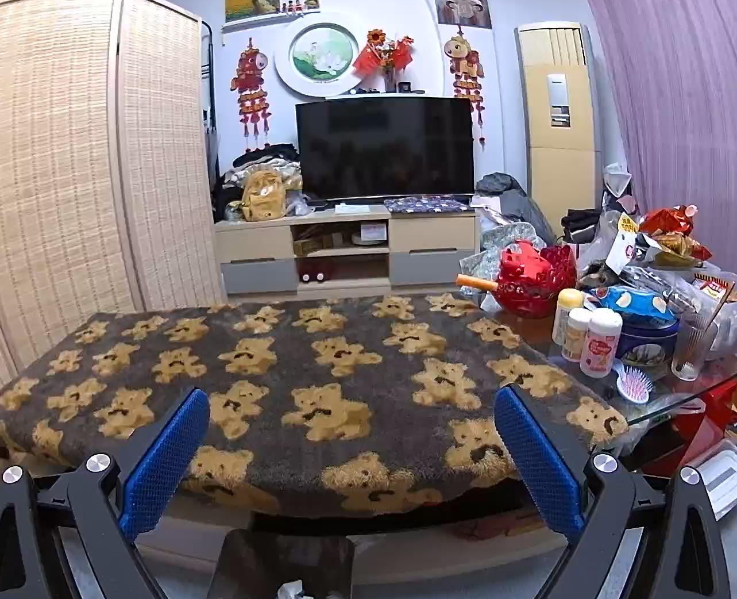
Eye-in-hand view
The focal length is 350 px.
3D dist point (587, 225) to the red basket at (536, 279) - 4.2 feet
